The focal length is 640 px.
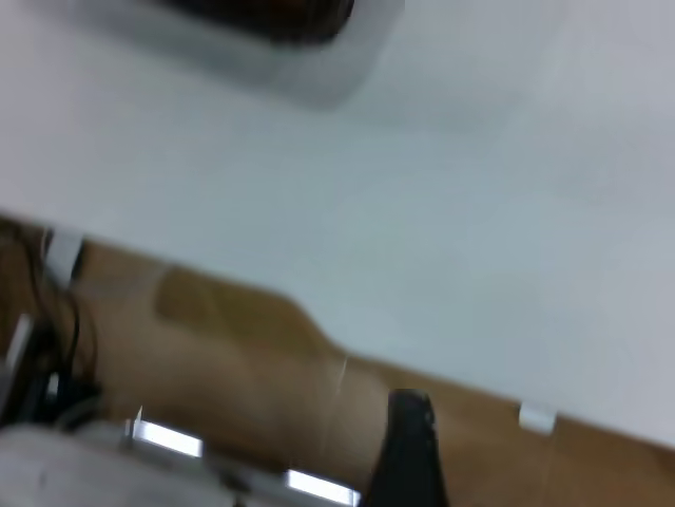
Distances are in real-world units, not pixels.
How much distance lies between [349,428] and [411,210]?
41.40 inches

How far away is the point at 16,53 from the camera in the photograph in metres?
0.49

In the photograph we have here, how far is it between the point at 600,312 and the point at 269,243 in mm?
224

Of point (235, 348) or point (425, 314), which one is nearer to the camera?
point (425, 314)

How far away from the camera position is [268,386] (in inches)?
56.78

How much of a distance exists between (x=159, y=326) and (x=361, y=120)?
1.15 meters

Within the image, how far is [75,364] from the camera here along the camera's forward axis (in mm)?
1497

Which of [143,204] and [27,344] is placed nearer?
[143,204]

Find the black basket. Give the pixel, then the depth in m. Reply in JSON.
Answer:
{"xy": [285, 17], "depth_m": 0.420}

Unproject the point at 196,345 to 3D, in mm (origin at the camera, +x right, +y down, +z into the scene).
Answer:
(-310, 200, 1477)

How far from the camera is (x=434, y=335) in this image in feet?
1.41

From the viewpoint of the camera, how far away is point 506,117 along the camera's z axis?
0.44m

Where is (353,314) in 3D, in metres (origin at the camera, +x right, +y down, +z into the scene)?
(0.015, 0.038, 0.439)

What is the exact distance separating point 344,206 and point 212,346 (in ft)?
3.58

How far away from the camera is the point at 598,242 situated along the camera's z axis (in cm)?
42.5

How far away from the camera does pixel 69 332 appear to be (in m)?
1.51

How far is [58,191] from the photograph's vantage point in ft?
1.56
